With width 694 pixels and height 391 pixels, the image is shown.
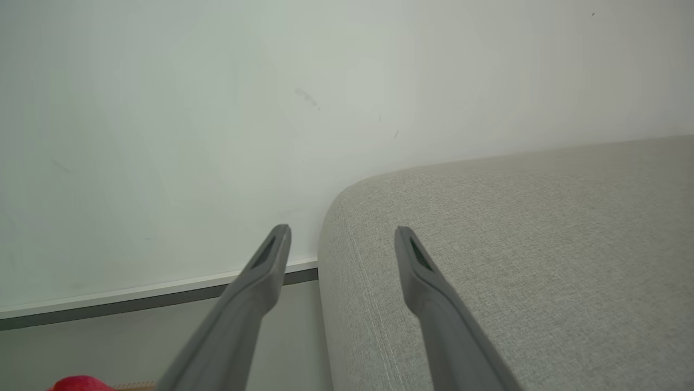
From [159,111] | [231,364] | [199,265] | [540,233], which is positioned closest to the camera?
[231,364]

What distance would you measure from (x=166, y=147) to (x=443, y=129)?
507mm

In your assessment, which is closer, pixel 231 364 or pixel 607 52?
pixel 231 364

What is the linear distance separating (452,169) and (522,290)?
21.7cm

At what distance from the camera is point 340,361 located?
0.239 metres

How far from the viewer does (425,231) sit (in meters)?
0.266

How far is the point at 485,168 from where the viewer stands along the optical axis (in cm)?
35.0

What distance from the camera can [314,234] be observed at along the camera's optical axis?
1.973 feet

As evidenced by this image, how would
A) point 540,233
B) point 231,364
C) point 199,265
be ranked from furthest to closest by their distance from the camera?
point 199,265
point 540,233
point 231,364

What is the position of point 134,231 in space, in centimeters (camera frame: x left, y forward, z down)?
(41.6, 51.2, 2.9)

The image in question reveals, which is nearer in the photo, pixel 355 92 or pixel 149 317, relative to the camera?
pixel 355 92

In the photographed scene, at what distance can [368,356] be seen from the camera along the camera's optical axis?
20.6cm

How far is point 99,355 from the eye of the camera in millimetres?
517

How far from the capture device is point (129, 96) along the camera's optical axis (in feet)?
1.274

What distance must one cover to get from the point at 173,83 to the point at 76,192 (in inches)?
10.73

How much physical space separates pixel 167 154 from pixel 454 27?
20.63 inches

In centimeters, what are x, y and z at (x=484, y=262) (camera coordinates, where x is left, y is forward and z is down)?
(-11.8, 22.0, 3.8)

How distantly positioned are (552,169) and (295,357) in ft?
1.741

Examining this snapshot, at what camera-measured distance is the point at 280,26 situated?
379mm

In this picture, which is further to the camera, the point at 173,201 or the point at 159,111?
the point at 173,201

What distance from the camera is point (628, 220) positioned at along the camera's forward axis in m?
0.232

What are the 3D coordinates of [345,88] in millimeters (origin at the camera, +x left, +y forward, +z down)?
(0, 443, -217)

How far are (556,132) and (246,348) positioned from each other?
73.2cm
